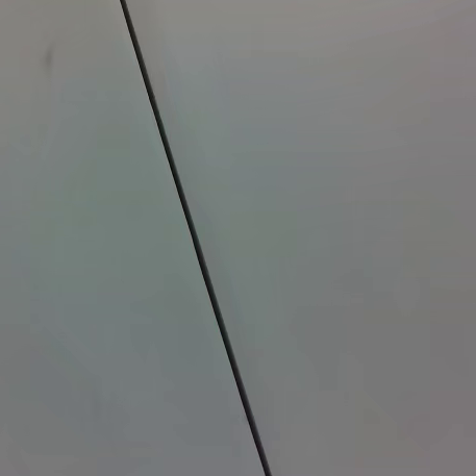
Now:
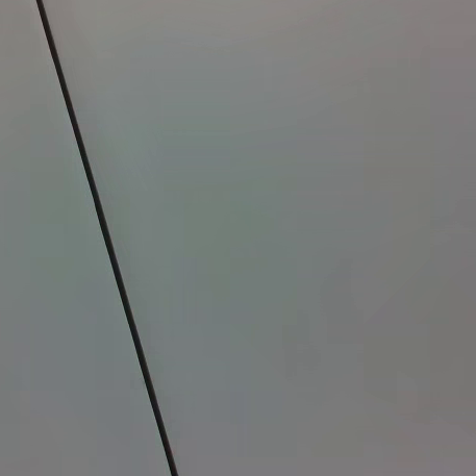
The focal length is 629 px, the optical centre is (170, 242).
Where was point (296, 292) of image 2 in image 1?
[398, 331]
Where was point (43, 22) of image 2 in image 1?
[142, 74]
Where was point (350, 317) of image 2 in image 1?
[456, 357]
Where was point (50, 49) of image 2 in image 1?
[149, 99]
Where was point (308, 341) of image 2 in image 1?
[413, 381]
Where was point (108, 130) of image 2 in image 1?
[205, 174]
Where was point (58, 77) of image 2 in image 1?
[157, 125]
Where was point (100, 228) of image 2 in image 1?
[199, 268]
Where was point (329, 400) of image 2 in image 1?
[437, 443]
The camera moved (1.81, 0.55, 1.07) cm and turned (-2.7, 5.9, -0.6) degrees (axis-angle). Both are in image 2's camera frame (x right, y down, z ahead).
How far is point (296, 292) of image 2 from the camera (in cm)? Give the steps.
Same point in image 1: (398, 331)
Lens distortion: small
With the camera's turn undone = (398, 331) rotated by (2.7, -5.9, 0.6) degrees = (325, 301)
Parallax in x = 325 - 296 = 29 px
Pixels from centre = 325 - 170 = 155 px
Depth = (focal length × move right - pixels from centre × move ahead) / parallax = (629 × 1.81 - 155 × 1.07) / 29 = (1138.49 - 165.85) / 29 = 972.64 / 29 = 33.5 cm
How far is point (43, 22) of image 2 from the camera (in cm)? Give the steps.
Same point in image 1: (142, 74)
Lens distortion: small
With the camera's turn undone = (142, 74) rotated by (2.7, -5.9, 0.6) degrees = (78, 39)
Parallax in x = 78 - 43 = 35 px
Pixels from centre = 78 - 170 = -92 px
Depth = (focal length × move right - pixels from centre × move ahead) / parallax = (629 × 1.81 - (-92) × 1.07) / 35 = (1138.49 - (-98.44)) / 35 = 1236.93 / 35 = 35.3 cm
